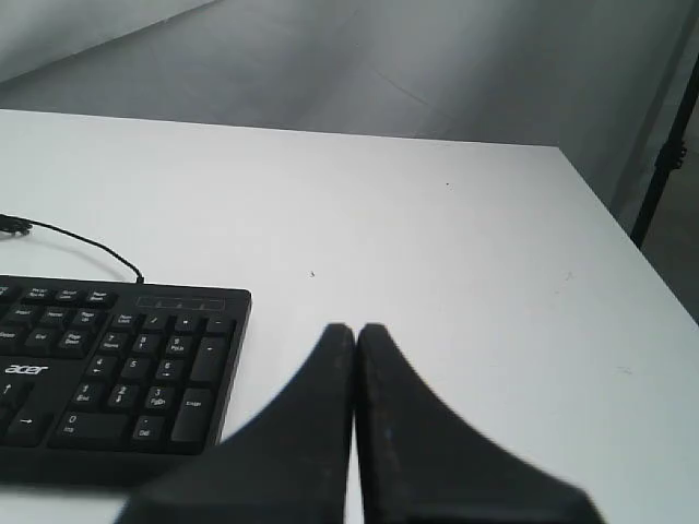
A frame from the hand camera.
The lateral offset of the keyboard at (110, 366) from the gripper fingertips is 136 millimeters left.
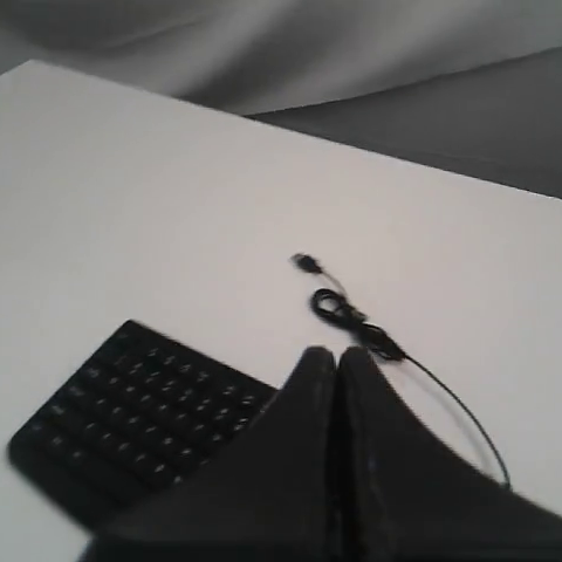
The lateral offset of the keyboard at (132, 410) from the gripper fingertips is 158 millimeters left.
